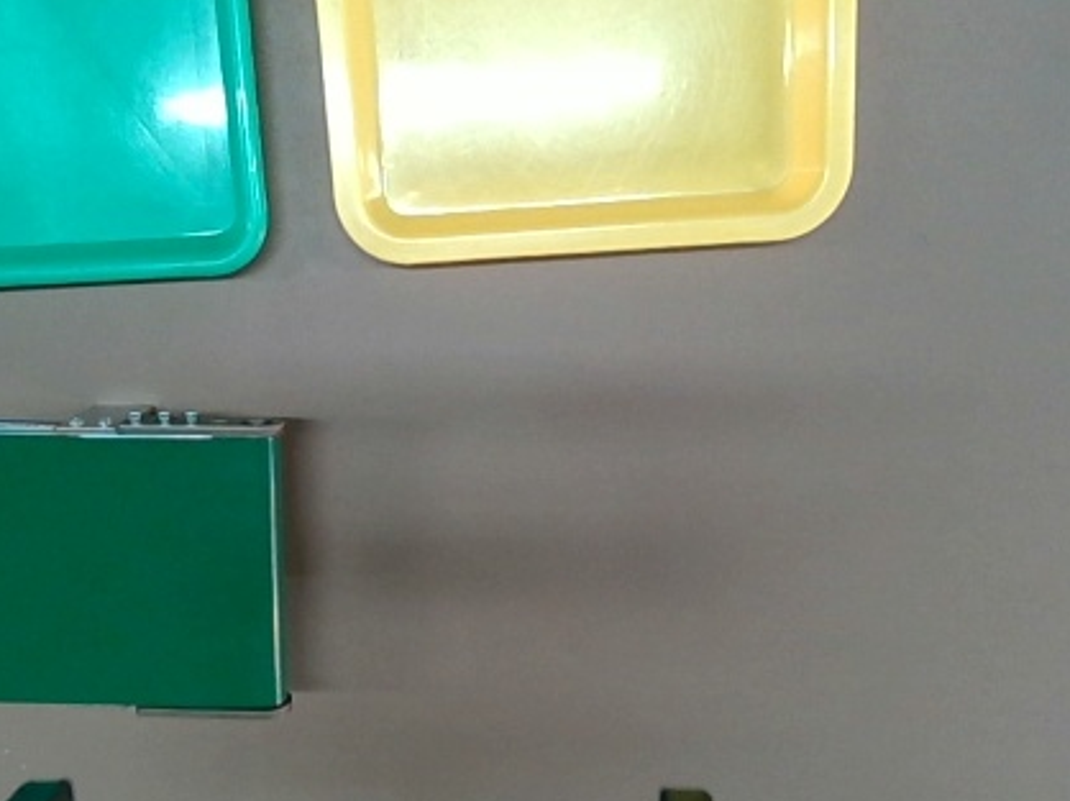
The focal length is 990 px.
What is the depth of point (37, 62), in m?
0.525
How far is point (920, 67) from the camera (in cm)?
51.2
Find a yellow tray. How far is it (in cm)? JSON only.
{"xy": [592, 31], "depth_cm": 51.4}
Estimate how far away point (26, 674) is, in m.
0.526
